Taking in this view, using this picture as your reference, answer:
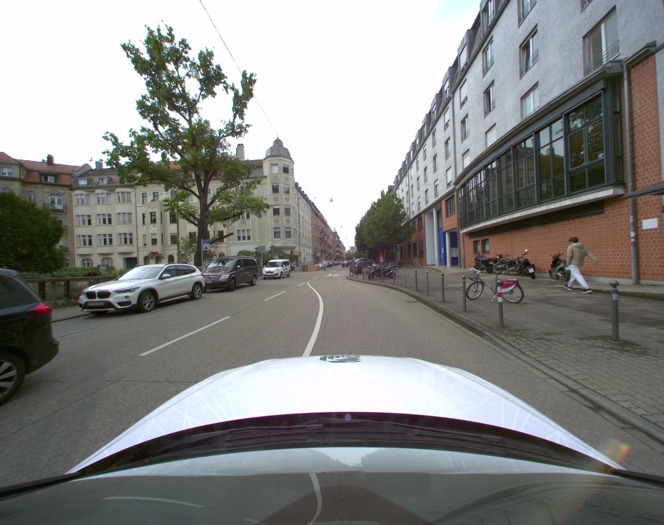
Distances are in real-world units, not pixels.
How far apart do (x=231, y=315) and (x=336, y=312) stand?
320 cm

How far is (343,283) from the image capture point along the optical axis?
17570 millimetres

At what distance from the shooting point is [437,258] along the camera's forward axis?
31855mm

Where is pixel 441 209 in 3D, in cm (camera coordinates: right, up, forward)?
(1254, 609, 2985)

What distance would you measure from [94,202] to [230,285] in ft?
159

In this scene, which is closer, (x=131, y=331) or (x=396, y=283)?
(x=131, y=331)

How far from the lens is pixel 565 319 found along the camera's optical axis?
5.11 meters

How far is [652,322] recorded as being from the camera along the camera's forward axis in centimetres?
449

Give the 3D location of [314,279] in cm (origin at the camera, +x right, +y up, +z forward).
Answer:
(-204, -163, 2263)

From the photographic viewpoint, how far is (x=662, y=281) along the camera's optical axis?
7.51 m

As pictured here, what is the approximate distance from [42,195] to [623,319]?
222 ft

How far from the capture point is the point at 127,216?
4286 cm

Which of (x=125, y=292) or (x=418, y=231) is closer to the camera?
(x=125, y=292)

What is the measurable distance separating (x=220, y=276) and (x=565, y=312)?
13.6m

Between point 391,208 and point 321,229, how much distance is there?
153 ft

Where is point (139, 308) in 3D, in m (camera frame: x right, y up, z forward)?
(-6.23, -1.47, 7.84)

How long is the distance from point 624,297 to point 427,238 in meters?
26.5

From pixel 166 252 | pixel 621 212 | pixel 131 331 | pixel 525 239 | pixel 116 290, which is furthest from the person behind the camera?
pixel 166 252

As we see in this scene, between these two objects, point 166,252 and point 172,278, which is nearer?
point 172,278

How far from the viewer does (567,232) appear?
428 inches

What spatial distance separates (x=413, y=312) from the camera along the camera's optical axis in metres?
7.45

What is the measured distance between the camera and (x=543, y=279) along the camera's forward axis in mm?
11172

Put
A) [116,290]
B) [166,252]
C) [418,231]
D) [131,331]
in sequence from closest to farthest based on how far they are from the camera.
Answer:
[131,331], [116,290], [418,231], [166,252]
